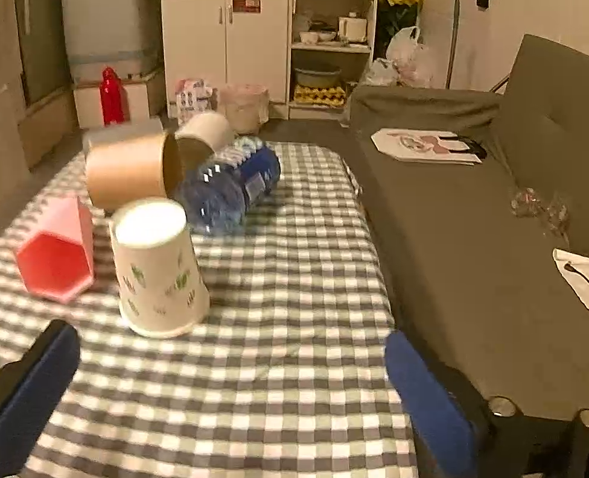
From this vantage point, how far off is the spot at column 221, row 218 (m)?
0.349 meters
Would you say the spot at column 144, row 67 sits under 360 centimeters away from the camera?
Yep
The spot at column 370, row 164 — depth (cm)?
100.0 centimeters
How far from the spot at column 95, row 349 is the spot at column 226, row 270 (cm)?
13.0 centimeters
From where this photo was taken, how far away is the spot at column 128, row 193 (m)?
0.340 meters
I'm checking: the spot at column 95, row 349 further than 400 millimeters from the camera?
Nope
